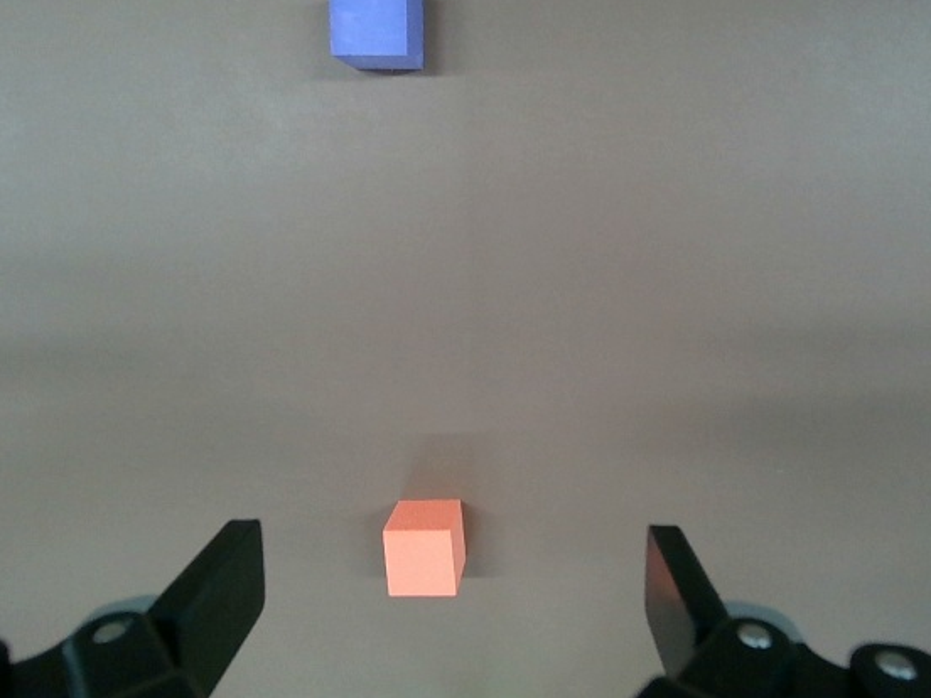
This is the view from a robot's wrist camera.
**What forward distance along the gripper's pointing direction separates the fingertips from the small light sky-blue foam cube?
1: 560 mm
2: 223 mm
3: 353 mm
4: 141 mm**
3

**What's the lateral misalignment of the small light sky-blue foam cube relative to the jaws?
1: right 81 mm
2: left 81 mm**
2

**Tell me whether the jaws would still fall short of the orange block once pushed 480 mm along their axis.
1: No
2: Yes**
1

